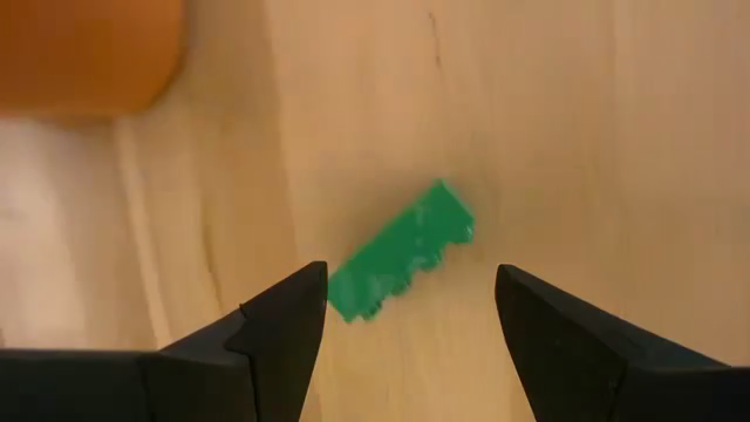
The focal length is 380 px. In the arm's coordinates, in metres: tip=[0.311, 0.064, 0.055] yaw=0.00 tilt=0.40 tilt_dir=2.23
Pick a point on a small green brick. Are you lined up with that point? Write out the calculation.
Small green brick: pixel (400, 249)
Going straight down, the gripper lands at: (433, 256)
Error right in the image ≈ -0.014 m
Error up in the image ≈ 0.003 m
Image right, in the arm's axes = (cos(yaw), sin(yaw)) = (cos(0.00), sin(0.00)) = (1.000, 0.000)
Image up, in the arm's axes = (-sin(yaw), cos(yaw)) = (0.000, 1.000)
Move = error right · image right + error up · image up = -0.014 · (1.000, 0.000) + 0.003 · (0.000, 1.000) = (-0.014, 0.003) m
New position = tip + move = (0.311, 0.064) + (-0.014, 0.003) = (0.297, 0.067) m
Length of the move = √((-0.014)² + 0.003²) = 0.014 m
Lined up (within 0.02 m)? 0.014 < 0.02, so yes
